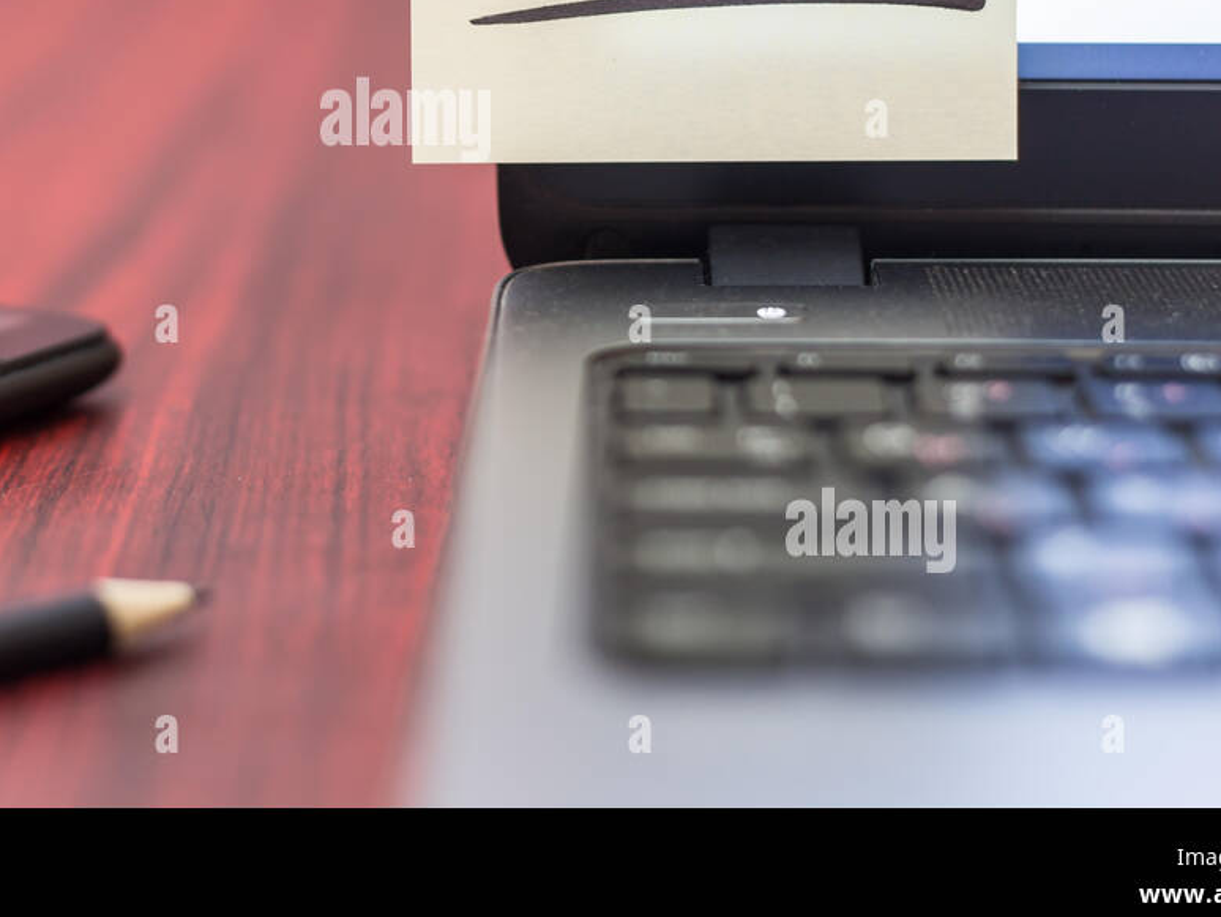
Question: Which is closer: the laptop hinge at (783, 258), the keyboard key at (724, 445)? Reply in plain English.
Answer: The keyboard key sits closer.

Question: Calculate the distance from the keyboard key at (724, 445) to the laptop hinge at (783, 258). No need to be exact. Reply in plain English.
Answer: Roughly 3 inches.

